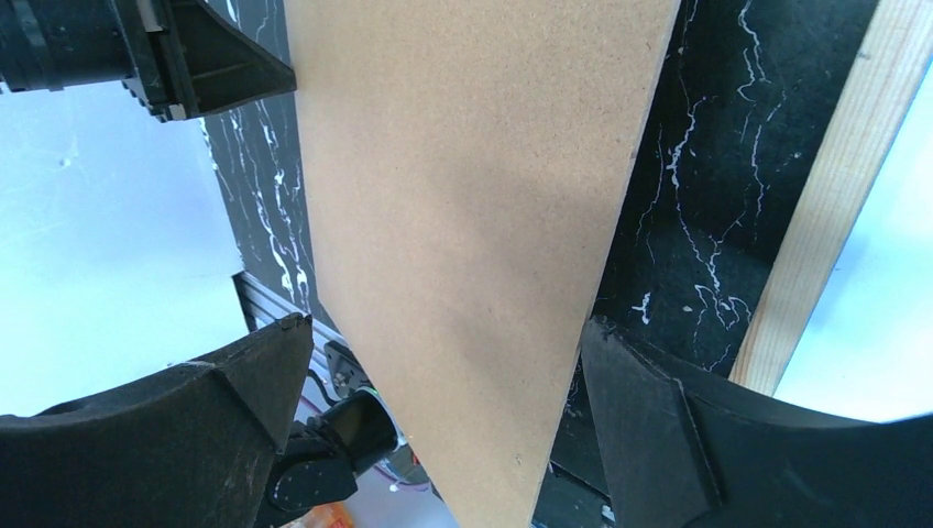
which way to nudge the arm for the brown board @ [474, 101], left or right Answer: It's right for the brown board @ [474, 101].
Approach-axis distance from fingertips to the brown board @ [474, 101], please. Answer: Roughly 4.8 inches.
